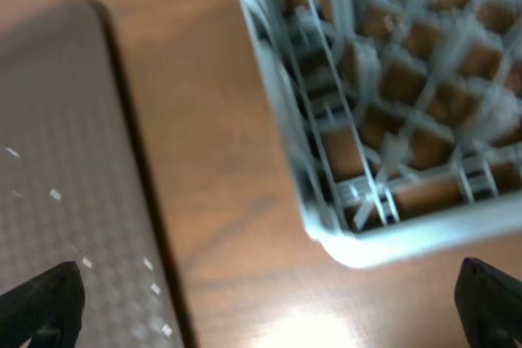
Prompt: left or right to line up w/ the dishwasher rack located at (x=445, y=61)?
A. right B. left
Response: A

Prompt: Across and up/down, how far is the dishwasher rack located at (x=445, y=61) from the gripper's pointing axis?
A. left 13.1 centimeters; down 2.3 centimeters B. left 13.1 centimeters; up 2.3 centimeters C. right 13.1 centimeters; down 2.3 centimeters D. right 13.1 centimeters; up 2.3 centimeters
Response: D

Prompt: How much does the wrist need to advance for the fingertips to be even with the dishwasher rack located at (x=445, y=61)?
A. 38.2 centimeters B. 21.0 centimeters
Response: B

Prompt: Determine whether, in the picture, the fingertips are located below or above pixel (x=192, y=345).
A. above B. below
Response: A

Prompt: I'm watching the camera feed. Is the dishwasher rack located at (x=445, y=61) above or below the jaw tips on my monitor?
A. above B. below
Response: A

